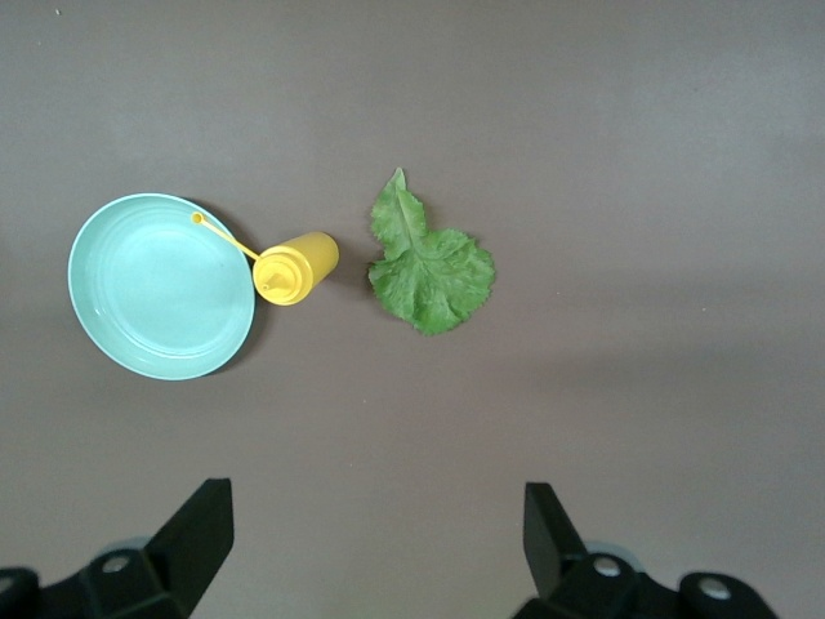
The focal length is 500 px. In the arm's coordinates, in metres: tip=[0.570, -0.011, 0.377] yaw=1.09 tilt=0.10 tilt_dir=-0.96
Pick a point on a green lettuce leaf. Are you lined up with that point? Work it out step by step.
Green lettuce leaf: pixel (433, 276)
Where the gripper would land: (418, 297)
Gap right in the image: about 0.017 m
Gap up in the image: about 0.021 m
Image right, in the arm's axes = (cos(yaw), sin(yaw)) = (cos(1.09), sin(1.09)) = (0.462, 0.887)
Image up, in the arm's axes = (-sin(yaw), cos(yaw)) = (-0.887, 0.462)
Move = gap right * image right + gap up * image up = 0.017 * (0.462, 0.887) + 0.021 * (-0.887, 0.462) = (-0.011, 0.025) m
Goal = tip + move = (0.570, -0.011) + (-0.011, 0.025) = (0.559, 0.014) m
Distance to move = sqrt((-0.011)^2 + 0.025^2) = 0.027 m
Lined up (within 0.02 m)? 0.027 >= 0.02, so no
